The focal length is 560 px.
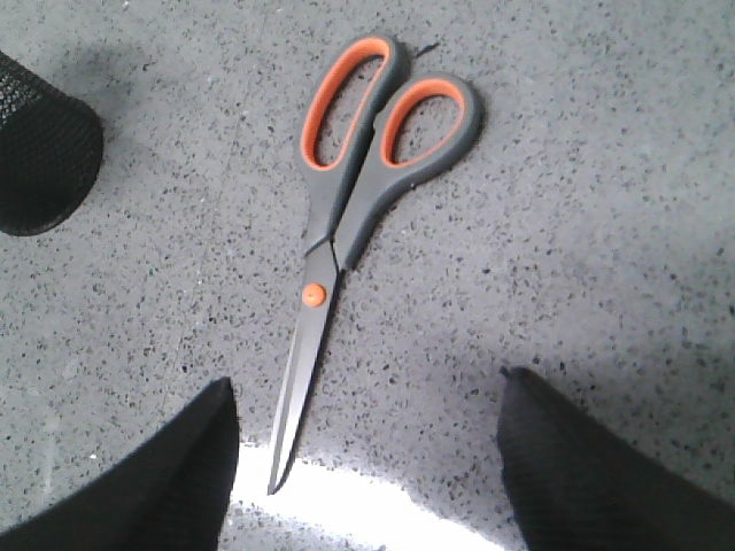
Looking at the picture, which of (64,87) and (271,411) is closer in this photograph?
(271,411)

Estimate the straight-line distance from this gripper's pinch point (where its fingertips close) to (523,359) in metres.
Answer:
0.111

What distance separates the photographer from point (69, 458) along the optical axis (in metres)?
0.260

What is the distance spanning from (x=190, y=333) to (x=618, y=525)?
0.223 metres

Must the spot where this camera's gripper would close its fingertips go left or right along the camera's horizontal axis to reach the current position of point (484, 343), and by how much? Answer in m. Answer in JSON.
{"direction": "right", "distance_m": 0.043}

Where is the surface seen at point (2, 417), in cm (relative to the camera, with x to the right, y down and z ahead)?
(-18.1, 7.5, 27.8)

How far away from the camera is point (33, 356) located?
28.2 cm

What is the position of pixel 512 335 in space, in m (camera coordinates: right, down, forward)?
(0.054, 0.028, 0.216)

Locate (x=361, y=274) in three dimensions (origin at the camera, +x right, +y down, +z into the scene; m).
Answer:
(-0.005, 0.005, 0.242)

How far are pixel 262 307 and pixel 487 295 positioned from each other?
0.326 ft

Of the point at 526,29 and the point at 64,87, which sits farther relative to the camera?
the point at 64,87

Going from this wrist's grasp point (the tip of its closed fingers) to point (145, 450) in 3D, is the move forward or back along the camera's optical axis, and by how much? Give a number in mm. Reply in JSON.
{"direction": "back", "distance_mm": 33}

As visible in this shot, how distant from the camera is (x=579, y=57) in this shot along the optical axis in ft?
0.782

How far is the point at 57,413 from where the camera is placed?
26.9 centimetres

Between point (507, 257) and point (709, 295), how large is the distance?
0.232 feet

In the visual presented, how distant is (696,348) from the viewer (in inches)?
7.75

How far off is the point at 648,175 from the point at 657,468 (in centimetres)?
16.8

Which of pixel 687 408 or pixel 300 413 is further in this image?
pixel 300 413

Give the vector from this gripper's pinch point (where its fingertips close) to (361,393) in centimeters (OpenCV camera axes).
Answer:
(-0.5, 2.1, 11.1)

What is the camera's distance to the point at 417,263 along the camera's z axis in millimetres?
236

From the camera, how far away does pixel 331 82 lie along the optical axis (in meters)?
0.261

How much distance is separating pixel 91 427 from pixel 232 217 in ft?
0.381

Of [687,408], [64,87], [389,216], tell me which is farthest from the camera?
[64,87]

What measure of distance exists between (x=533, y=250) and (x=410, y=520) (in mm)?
113

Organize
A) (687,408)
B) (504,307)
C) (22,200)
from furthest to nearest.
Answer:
(22,200), (504,307), (687,408)

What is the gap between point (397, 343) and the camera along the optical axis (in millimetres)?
229

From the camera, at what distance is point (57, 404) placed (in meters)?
0.270
